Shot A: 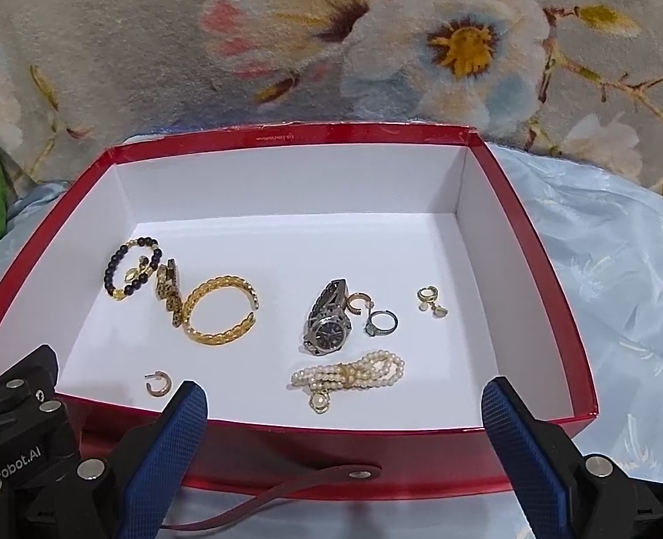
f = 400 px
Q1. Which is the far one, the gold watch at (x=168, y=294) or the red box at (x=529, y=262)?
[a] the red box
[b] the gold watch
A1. [b] the gold watch

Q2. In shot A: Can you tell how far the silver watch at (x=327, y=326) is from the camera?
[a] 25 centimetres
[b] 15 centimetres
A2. [a] 25 centimetres

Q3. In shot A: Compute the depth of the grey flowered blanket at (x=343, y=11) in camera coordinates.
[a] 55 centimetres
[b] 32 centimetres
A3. [b] 32 centimetres

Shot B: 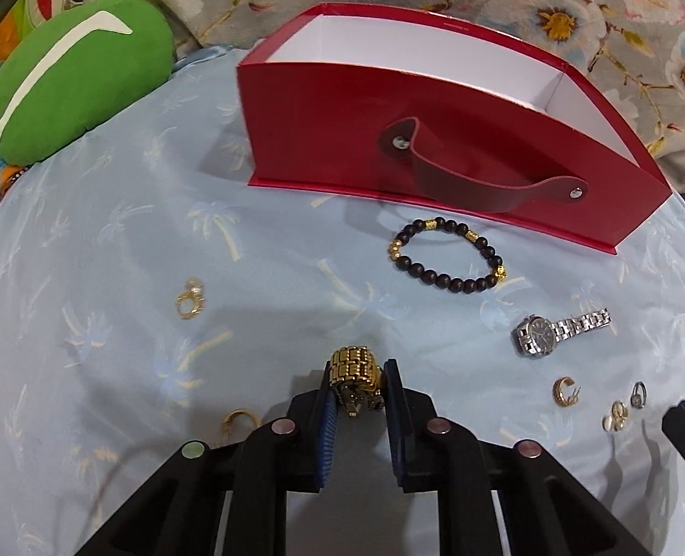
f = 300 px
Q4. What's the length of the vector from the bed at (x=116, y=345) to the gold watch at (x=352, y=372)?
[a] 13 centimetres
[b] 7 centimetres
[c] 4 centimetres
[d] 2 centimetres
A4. [a] 13 centimetres

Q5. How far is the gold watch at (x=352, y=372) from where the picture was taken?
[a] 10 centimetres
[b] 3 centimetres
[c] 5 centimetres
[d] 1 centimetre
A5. [a] 10 centimetres

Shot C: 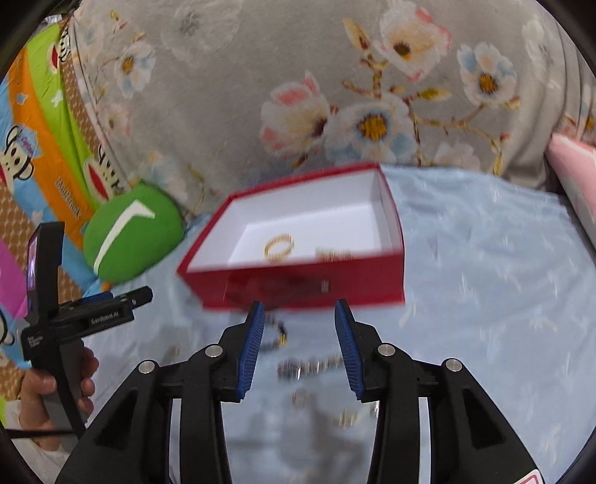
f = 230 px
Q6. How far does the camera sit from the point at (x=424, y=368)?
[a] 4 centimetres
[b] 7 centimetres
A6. [b] 7 centimetres

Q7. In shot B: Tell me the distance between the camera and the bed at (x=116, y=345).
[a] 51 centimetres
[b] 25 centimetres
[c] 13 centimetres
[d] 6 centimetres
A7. [c] 13 centimetres

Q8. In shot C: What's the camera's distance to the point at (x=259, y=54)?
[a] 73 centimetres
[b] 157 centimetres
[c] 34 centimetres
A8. [c] 34 centimetres

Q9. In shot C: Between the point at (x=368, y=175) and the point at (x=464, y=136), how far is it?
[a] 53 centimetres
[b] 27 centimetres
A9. [b] 27 centimetres

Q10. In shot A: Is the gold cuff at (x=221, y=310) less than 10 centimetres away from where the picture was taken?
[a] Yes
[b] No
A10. [b] No

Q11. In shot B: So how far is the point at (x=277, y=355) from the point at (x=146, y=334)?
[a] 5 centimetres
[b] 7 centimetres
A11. [b] 7 centimetres

